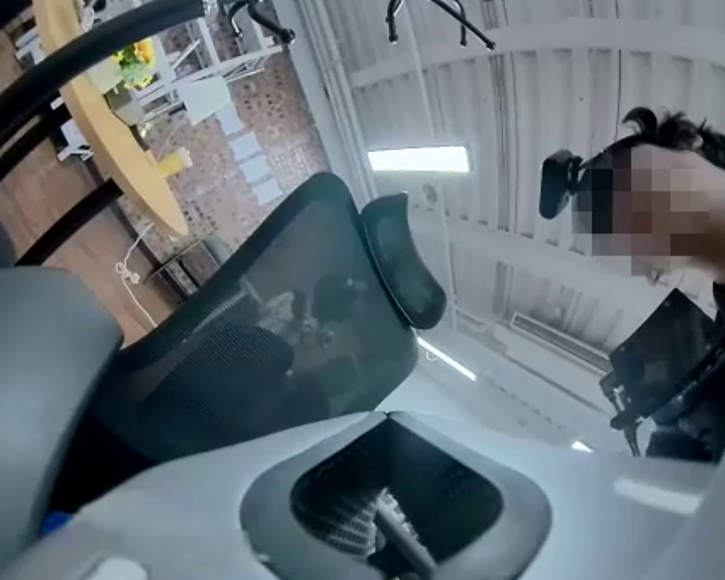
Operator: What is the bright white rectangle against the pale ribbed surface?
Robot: It is a ceiling light that is switched on.
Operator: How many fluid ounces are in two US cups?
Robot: Two US cups hold 16 US fluid ounces.
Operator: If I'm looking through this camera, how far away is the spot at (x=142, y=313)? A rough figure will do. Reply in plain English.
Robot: The camera is 1.5 m from the spot at (x=142, y=313).
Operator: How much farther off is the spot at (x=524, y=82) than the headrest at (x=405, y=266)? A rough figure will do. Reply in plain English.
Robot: Around 0.6 m, I think.
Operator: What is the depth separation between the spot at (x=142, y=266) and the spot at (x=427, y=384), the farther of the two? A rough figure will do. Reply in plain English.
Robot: 2.1 m farther.
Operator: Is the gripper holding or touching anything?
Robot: No gripper fingers can be clearly seen, and nothing appears to be held.
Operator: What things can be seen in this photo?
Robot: There are office chairs, a wooden table, yellow flowers, a white cable, ceiling lights, a patterned floor, a person with a blurred face, and a pale surface with a dark-rimmed opening.
